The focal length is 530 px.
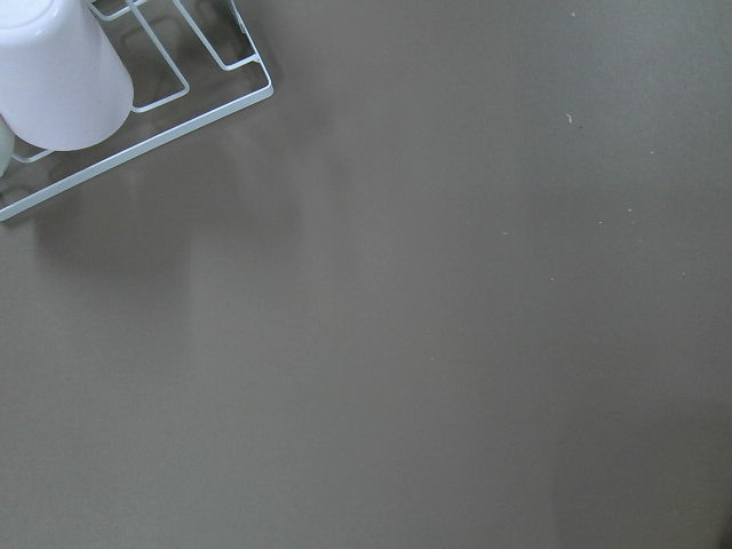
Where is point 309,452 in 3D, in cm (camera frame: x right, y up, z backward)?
(-4.1, -12.6, -38.3)

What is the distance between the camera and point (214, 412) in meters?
0.384

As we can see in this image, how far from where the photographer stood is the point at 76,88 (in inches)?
11.00

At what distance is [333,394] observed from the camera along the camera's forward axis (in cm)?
38.8

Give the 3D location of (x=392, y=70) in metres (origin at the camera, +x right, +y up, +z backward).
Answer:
(0.020, 0.162, -0.415)

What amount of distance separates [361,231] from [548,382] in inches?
7.01

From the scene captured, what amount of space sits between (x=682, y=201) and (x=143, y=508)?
0.460 metres

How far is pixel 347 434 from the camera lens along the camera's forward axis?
38.5cm

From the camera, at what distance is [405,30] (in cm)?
41.8

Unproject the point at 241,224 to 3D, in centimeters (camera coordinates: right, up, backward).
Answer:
(-9.3, 4.0, -39.9)

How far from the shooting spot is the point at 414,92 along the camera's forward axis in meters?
0.413

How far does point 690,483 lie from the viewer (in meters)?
0.388

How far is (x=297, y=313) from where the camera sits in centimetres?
39.3

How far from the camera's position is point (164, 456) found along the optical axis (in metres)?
0.379

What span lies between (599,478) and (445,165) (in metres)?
0.258

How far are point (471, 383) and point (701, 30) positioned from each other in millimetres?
340

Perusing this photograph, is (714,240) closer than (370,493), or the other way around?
(370,493)

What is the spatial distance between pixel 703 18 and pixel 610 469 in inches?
14.36

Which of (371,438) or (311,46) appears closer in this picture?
(371,438)

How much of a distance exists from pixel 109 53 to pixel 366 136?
0.183 metres

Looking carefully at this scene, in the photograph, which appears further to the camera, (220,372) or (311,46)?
(311,46)
